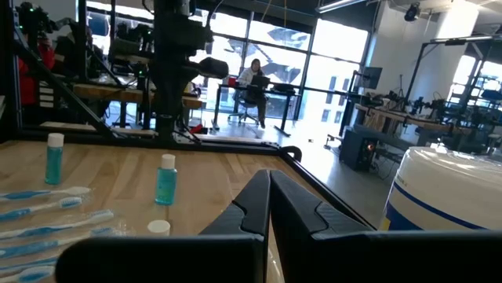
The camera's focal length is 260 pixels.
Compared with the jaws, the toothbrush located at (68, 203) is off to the left.
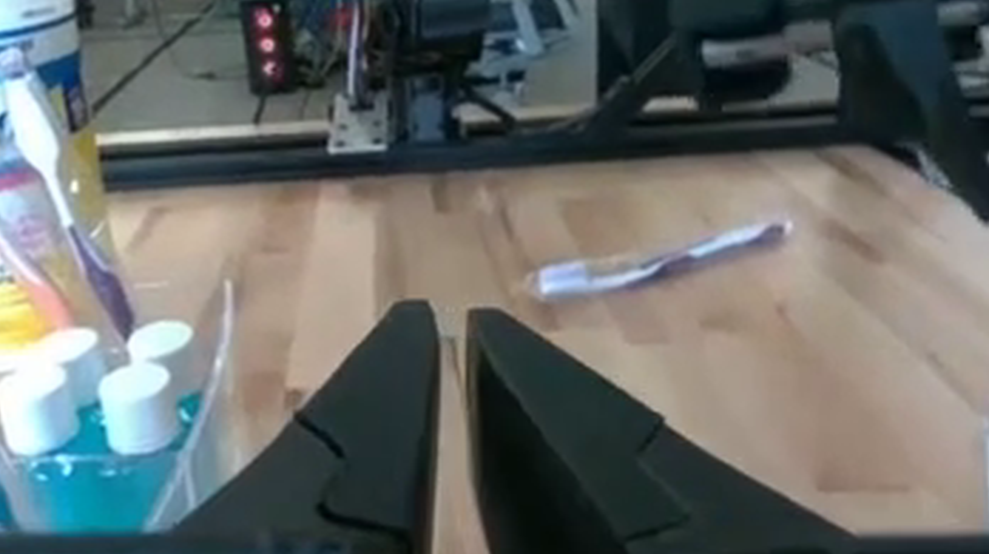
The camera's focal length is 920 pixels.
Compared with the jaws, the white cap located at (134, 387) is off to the left.
